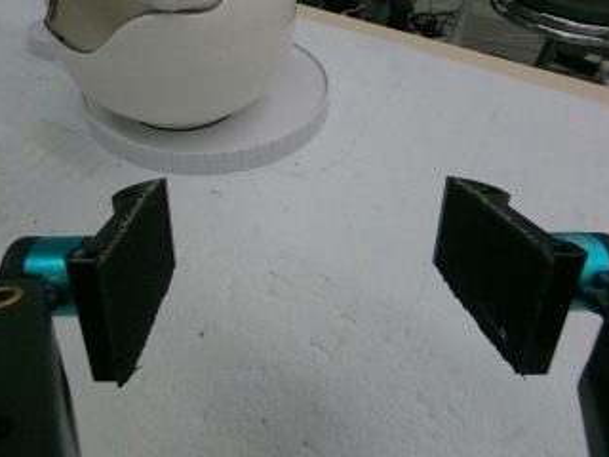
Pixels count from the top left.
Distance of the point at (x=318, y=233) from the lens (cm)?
21.4 cm
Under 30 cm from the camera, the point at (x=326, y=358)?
yes
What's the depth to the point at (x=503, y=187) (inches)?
9.9 in
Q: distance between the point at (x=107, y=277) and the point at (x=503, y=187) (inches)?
9.3 in
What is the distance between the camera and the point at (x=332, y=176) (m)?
0.244 m
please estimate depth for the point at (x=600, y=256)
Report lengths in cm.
8.5 cm
